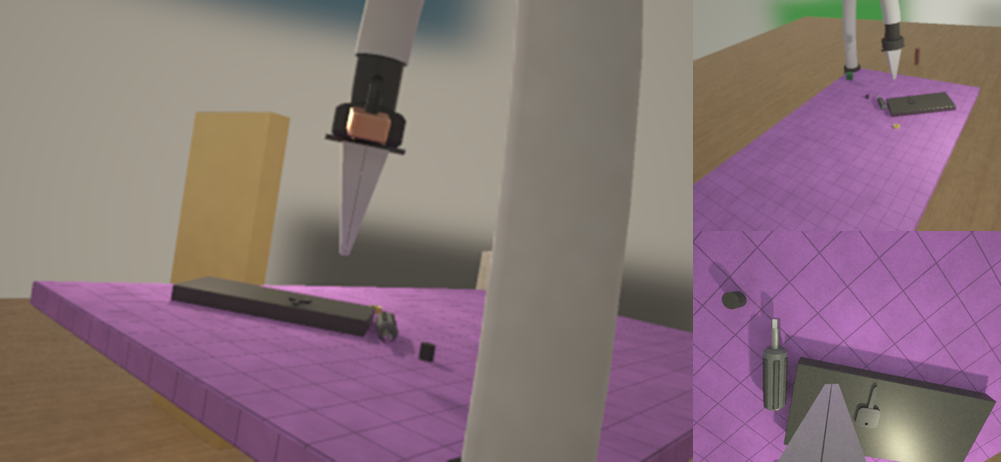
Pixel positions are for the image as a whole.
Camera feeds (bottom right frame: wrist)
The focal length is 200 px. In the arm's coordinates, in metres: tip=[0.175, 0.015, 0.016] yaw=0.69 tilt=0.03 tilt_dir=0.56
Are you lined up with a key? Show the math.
Key: at (869, 413)
Spot straight below the gripper: (834, 347)
Gap right in the picture: about 0.037 m
Gap up in the picture: about -0.076 m
Picture right, in the arm's axes = (cos(yaw), sin(yaw)) = (cos(0.69), sin(0.69)) = (0.771, 0.637)
Picture up, in the arm's axes = (-sin(yaw), cos(yaw)) = (-0.637, 0.771)
Move = gap right * picture right + gap up * picture up = 0.037 * (0.771, 0.637) + (-0.076) * (-0.637, 0.771) = (0.077, -0.035) m
Goal = tip + move = (0.175, 0.015) + (0.077, -0.035) = (0.252, -0.020) m
Distance to move = sqrt(0.077^2 + (-0.035)^2) = 0.085 m
Lined up (within 0.02 m)? 0.085 >= 0.02, so no
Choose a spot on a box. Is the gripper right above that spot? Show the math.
Box: at (903, 409)
Spot straight below the gripper: (834, 347)
Gap right in the picture: about 0.080 m
Gap up in the picture: about -0.075 m
Picture right, in the arm's axes = (cos(yaw), sin(yaw)) = (cos(0.69), sin(0.69)) = (0.771, 0.637)
Picture up, in the arm's axes = (-sin(yaw), cos(yaw)) = (-0.637, 0.771)
Move = gap right * picture right + gap up * picture up = 0.080 * (0.771, 0.637) + (-0.075) * (-0.637, 0.771) = (0.109, -0.007) m
Goal = tip + move = (0.175, 0.015) + (0.109, -0.007) = (0.284, 0.008) m
Distance to move = sqrt(0.109^2 + (-0.007)^2) = 0.109 m
Lined up (within 0.02 m)? 0.109 >= 0.02, so no
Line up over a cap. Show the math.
Cap: at (734, 299)
Spot straight below the gripper: (834, 347)
Gap right in the picture: about -0.094 m
Gap up in the picture: about 0.058 m
Picture right, in the arm's axes = (cos(yaw), sin(yaw)) = (cos(0.69), sin(0.69)) = (0.771, 0.637)
Picture up, in the arm's axes = (-sin(yaw), cos(yaw)) = (-0.637, 0.771)
Move = gap right * picture right + gap up * picture up = -0.094 * (0.771, 0.637) + 0.058 * (-0.637, 0.771) = (-0.109, -0.015) m
Goal = tip + move = (0.175, 0.015) + (-0.109, -0.015) = (0.066, 0.000) m
Distance to move = sqrt((-0.109)^2 + (-0.015)^2) = 0.110 m
Lined up already (within 0.02 m)? 0.110 >= 0.02, so no
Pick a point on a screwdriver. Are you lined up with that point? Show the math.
Screwdriver: at (775, 370)
Spot straight below the gripper: (834, 347)
Gap right in the picture: about -0.063 m
Gap up in the picture: about -0.015 m
Picture right, in the arm's axes = (cos(yaw), sin(yaw)) = (cos(0.69), sin(0.69)) = (0.771, 0.637)
Picture up, in the arm's axes = (-sin(yaw), cos(yaw)) = (-0.637, 0.771)
Move = gap right * picture right + gap up * picture up = -0.063 * (0.771, 0.637) + (-0.015) * (-0.637, 0.771) = (-0.039, -0.052) m
Goal = tip + move = (0.175, 0.015) + (-0.039, -0.052) = (0.136, -0.037) m
Distance to move = sqrt((-0.039)^2 + (-0.052)^2) = 0.065 m
Lined up (within 0.02 m)? 0.065 >= 0.02, so no
